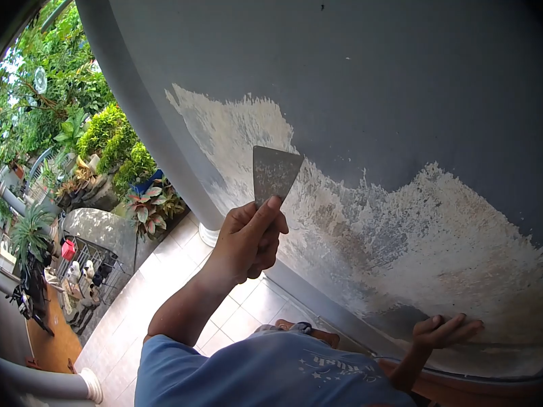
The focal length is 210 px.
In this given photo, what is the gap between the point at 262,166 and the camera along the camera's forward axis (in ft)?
0.778

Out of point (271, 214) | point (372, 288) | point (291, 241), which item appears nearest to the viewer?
point (271, 214)

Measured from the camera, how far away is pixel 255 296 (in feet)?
5.454

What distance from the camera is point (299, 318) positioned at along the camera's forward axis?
4.881ft

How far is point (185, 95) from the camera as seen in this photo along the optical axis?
0.286 m

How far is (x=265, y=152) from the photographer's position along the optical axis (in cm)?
23.1

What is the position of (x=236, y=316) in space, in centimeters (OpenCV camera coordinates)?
(-30.2, 95.7, 156.3)

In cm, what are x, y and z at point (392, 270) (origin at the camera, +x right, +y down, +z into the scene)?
(17.1, 9.5, 24.8)

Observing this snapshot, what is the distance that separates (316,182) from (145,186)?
2006mm

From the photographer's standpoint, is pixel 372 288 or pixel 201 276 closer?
pixel 201 276

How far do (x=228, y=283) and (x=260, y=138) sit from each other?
7.03 inches

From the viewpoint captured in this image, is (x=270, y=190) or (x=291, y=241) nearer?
(x=270, y=190)

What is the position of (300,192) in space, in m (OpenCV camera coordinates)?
(0.039, -0.015, 0.277)

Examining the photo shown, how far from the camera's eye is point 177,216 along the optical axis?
80.13 inches

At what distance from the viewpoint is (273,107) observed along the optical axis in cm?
18.9

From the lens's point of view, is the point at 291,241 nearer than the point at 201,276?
No

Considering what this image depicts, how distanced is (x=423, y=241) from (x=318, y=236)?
0.192 m

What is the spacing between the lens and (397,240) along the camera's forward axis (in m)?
0.198

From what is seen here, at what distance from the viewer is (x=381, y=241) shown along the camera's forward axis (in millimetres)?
223

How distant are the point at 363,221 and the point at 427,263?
3.73 inches

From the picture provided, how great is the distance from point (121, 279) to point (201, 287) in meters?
2.244

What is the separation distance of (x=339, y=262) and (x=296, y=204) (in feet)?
0.478

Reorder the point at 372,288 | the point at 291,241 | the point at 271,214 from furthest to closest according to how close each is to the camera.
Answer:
the point at 291,241
the point at 372,288
the point at 271,214
